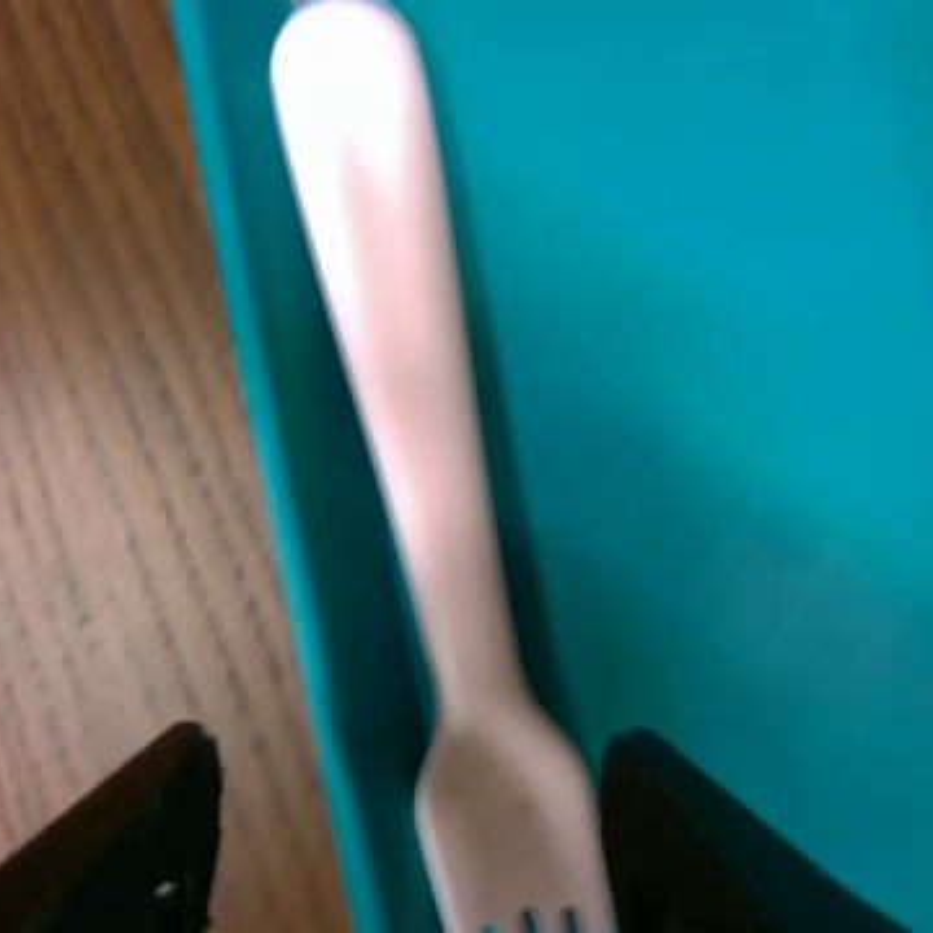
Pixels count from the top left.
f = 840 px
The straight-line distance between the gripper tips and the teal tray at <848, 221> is 9.8cm.
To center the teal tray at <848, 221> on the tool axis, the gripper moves 6.4cm right and 5.3cm up.
